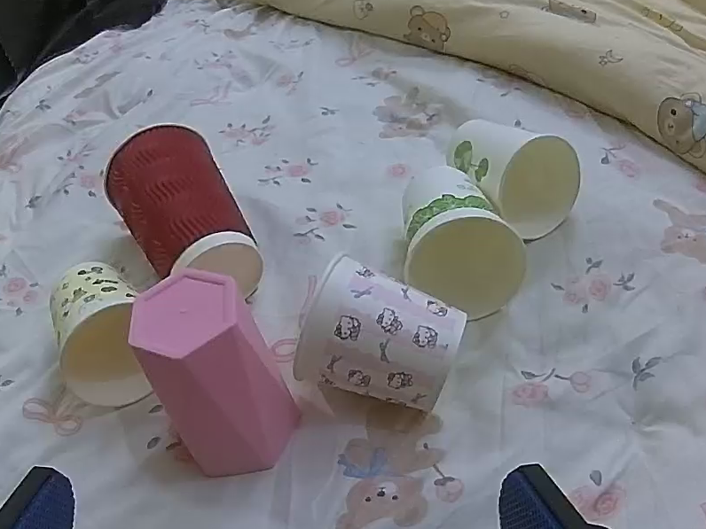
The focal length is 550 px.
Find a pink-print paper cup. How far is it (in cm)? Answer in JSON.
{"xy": [374, 335], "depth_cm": 24.8}
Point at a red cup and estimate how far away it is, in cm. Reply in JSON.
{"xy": [167, 191], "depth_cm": 34.2}
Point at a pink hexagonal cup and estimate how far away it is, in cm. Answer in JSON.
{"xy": [201, 351], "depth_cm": 21.6}
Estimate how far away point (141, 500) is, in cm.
27.0
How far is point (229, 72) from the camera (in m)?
0.586
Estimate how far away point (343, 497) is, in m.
0.247
